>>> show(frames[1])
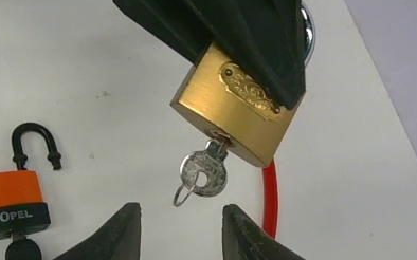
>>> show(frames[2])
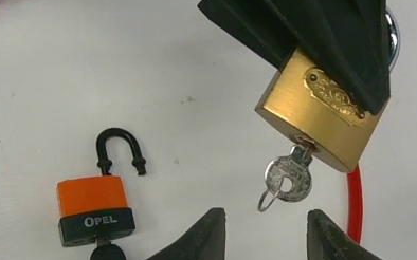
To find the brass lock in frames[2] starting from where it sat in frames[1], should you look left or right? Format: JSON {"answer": "right"}
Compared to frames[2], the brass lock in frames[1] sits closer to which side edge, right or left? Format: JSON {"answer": "left"}
